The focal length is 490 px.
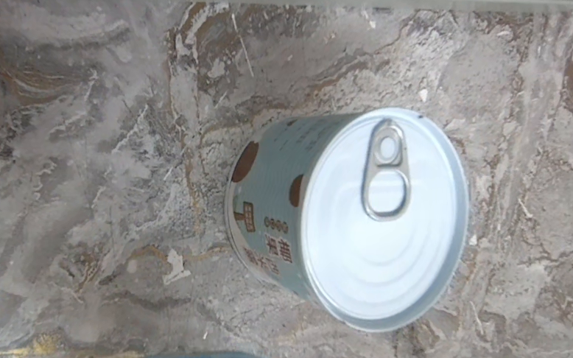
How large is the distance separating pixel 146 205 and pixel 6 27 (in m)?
0.081

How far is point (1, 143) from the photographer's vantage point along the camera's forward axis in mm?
168

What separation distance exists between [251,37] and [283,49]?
0.017 metres

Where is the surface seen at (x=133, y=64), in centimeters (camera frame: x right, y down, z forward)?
(-6.2, -4.2, 19.2)

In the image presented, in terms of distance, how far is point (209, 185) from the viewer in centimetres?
21.2

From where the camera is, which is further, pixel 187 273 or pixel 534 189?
pixel 534 189

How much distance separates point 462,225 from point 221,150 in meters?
0.100

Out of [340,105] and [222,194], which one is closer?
[222,194]

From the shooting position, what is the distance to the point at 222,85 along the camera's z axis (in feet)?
0.697

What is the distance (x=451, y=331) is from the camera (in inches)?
11.81

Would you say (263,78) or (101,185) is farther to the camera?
(263,78)

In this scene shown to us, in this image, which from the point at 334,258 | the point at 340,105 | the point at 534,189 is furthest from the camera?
the point at 534,189

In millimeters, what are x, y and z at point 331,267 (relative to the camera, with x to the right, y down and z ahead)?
(14, 29, 173)

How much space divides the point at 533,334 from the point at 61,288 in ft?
0.960

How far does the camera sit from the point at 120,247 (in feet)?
0.634

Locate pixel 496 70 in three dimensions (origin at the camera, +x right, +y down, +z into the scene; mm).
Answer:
(114, -56, 302)

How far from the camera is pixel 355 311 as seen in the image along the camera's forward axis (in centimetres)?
17.9

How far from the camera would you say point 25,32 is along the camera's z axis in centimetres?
17.0

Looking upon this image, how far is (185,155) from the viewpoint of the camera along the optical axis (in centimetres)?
20.6

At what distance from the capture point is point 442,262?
20.0cm

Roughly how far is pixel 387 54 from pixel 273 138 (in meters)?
0.089

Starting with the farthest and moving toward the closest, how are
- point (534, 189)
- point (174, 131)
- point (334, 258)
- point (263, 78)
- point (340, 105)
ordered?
point (534, 189), point (340, 105), point (263, 78), point (174, 131), point (334, 258)

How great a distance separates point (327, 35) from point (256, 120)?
53mm
